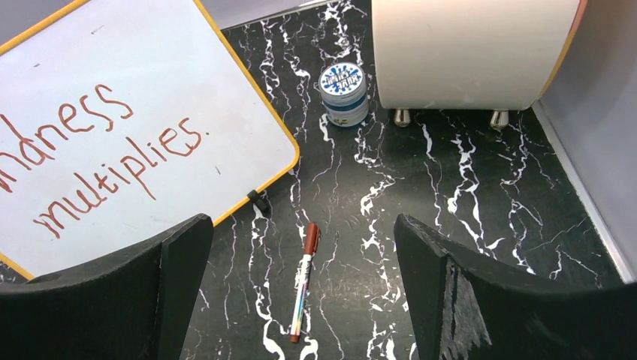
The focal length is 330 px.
* **depth reading for the point at (141, 254):** 94 mm.
* **distance camera to the point at (431, 58):** 316 mm.
* **the point at (55, 329) z distance from camera:** 59 mm.
* **far object the point at (354, 68) vs the point at (526, 53):** The point at (354, 68).
* **the point at (141, 254) to the point at (487, 225) straight line:** 383 mm.
